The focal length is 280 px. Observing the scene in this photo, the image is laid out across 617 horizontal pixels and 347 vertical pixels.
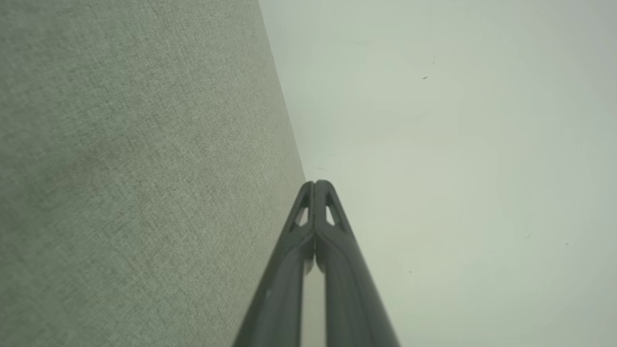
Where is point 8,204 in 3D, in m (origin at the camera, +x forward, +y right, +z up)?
(0.106, -0.120, -0.012)

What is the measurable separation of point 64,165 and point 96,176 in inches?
0.60

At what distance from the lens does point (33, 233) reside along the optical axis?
113mm

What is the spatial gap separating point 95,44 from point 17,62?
1.66 inches

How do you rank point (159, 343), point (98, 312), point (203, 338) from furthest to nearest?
point (203, 338) → point (159, 343) → point (98, 312)

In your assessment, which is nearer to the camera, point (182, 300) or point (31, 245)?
point (31, 245)

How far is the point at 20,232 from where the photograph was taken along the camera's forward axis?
0.109 metres

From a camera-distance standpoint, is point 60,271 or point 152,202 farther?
point 152,202

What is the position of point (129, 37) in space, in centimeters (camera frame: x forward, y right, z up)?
(16.8, -10.9, 8.2)

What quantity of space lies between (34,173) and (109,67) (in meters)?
0.071

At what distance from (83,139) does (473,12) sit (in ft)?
1.660

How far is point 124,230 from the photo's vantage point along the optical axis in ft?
0.497

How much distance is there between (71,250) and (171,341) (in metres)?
0.088

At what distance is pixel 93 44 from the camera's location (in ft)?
0.482

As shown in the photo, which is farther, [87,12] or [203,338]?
[203,338]

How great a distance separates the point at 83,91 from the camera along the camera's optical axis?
13.9 centimetres

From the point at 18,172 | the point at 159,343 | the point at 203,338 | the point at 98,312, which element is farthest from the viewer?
the point at 203,338

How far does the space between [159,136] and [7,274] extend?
0.345 feet

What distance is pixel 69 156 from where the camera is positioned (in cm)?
13.0

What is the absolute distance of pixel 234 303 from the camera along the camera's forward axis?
235mm

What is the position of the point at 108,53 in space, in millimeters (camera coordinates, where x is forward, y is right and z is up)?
(154, -112, 67)

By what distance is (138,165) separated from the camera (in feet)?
0.540

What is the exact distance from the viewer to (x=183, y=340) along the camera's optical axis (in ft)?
0.592
